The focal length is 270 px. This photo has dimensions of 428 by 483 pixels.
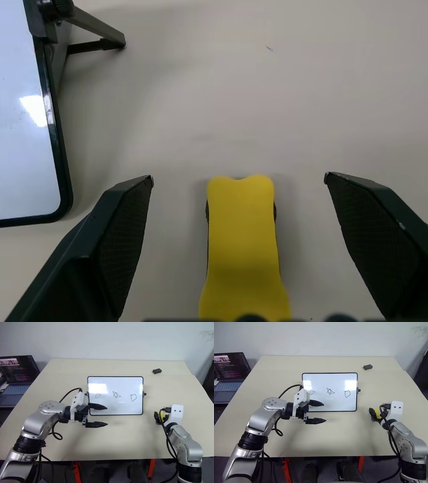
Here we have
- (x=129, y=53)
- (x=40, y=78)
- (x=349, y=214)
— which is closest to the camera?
(x=349, y=214)

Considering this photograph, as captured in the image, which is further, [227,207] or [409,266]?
[227,207]

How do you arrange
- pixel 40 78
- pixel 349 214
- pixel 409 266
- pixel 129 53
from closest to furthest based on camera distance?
pixel 409 266 < pixel 349 214 < pixel 40 78 < pixel 129 53

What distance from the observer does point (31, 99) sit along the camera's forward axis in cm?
12.8

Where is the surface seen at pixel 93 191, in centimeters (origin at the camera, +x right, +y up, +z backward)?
(-6.6, -1.7, -14.9)

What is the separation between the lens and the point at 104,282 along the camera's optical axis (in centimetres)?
6.3

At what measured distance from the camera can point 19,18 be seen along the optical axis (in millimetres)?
124

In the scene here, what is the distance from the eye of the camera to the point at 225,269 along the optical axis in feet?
0.381

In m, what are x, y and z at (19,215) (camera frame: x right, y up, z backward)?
(-0.098, -0.028, -0.133)

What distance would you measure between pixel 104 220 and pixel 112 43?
14.7 cm

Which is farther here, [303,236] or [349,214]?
[303,236]

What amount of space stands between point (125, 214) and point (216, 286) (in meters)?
0.061

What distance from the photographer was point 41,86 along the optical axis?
127 millimetres

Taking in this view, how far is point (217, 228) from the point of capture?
0.124 m

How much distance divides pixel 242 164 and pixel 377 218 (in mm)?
87

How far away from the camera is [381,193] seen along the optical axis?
7.3cm

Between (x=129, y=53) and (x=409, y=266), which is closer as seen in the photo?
(x=409, y=266)

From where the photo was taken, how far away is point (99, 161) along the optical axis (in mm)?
154

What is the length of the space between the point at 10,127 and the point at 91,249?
10.7 centimetres

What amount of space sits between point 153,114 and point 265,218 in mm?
92

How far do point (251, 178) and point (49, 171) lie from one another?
3.96 inches

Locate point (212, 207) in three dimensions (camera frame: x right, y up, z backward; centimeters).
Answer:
(0.1, -2.3, -12.8)

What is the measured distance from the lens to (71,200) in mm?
133
